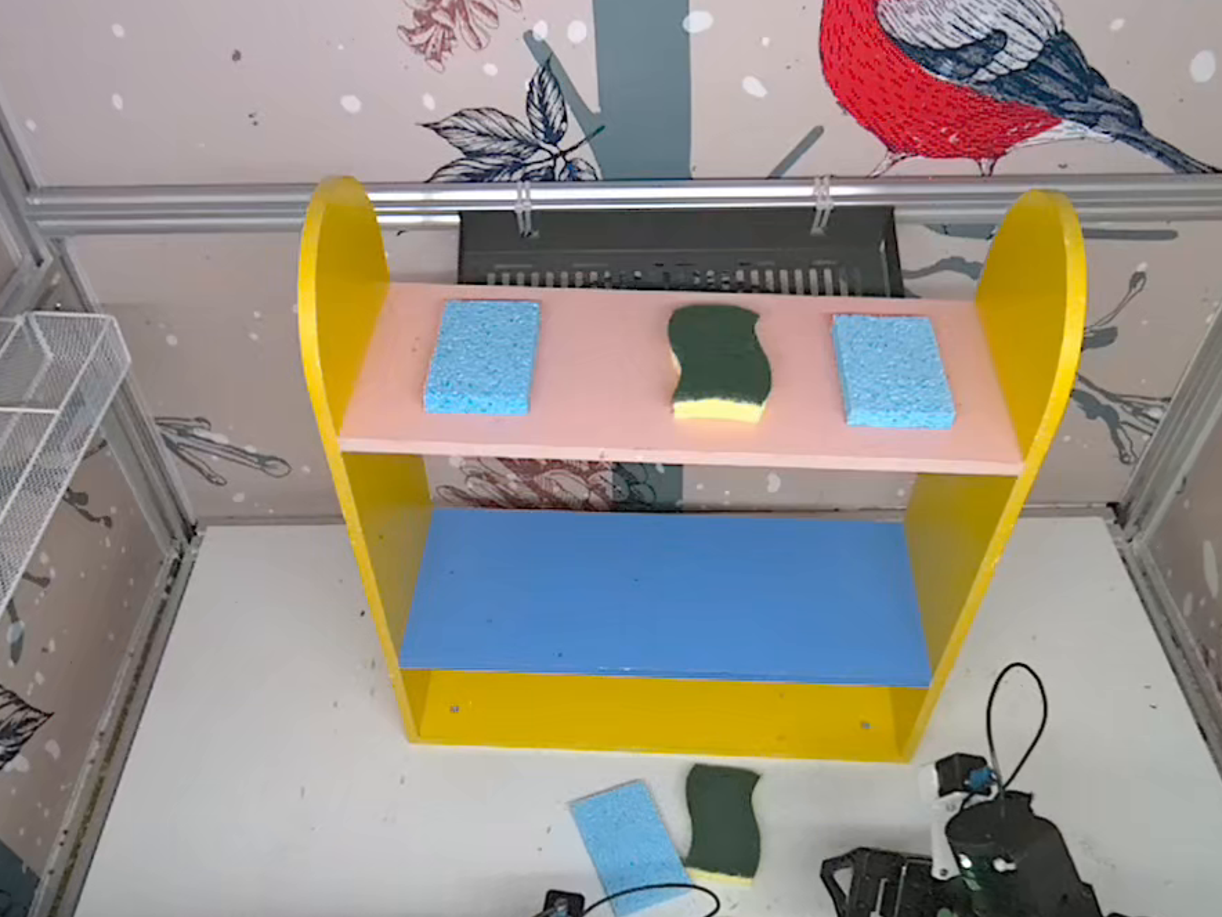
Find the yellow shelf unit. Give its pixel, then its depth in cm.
(720, 628), 96.1 cm
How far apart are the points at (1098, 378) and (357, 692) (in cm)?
89.3
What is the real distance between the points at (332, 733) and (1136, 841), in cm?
80.3
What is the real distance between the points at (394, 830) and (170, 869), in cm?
20.8
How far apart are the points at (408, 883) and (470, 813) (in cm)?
8.6
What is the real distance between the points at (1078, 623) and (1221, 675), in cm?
16.3
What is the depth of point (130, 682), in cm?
114.5
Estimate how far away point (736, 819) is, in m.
0.951
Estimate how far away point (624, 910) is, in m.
0.910
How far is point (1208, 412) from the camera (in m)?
1.129
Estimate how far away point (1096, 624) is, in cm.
113.6
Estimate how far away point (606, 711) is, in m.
1.039
